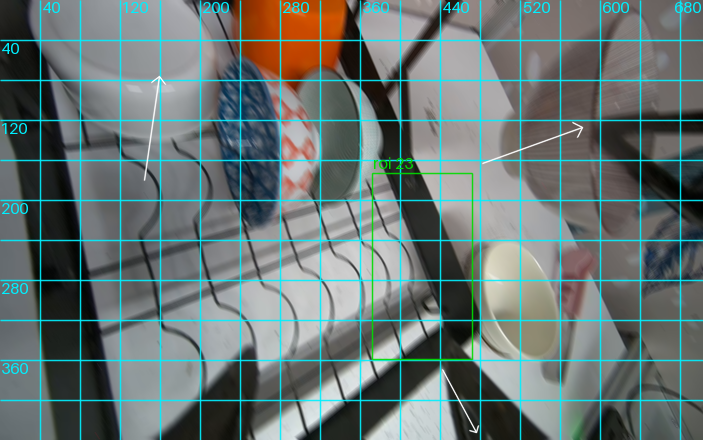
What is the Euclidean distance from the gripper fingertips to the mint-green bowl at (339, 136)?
About 18.6 cm
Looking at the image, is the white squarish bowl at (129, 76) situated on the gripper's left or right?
Left
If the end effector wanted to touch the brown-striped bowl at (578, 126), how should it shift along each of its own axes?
Right 12.6 cm, then up 6.8 cm, then forward 7.8 cm
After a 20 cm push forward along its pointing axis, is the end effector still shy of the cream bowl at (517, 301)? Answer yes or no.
No
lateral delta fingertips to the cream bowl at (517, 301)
Right 21.0 cm
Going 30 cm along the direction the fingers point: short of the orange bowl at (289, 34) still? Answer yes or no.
No
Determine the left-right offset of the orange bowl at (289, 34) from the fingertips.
Left 5.2 cm
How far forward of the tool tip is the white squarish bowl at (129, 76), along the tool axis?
About 12.3 cm
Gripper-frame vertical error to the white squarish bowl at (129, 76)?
Up 9.1 cm
